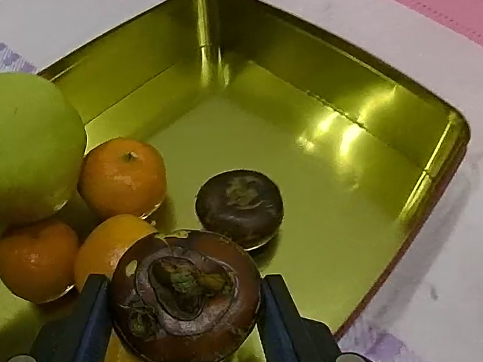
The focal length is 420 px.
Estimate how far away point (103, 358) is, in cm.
10.0
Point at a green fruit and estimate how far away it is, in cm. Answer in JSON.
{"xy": [3, 143], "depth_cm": 14.0}
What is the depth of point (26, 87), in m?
0.154
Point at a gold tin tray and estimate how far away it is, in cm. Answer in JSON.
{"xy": [221, 79], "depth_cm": 24.9}
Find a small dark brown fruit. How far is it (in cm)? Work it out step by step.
Pixel: (240, 204)
Edge pixels: (203, 185), (280, 224)
Size in pixels = √((280 - 203)² + (224 - 185)²) = 86 px
True size ≈ 3.7 cm
Distance from the camera = focal length · true size / size in pixels = 420 · 3.7 / 86 = 18.1 cm
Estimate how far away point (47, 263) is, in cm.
16.1
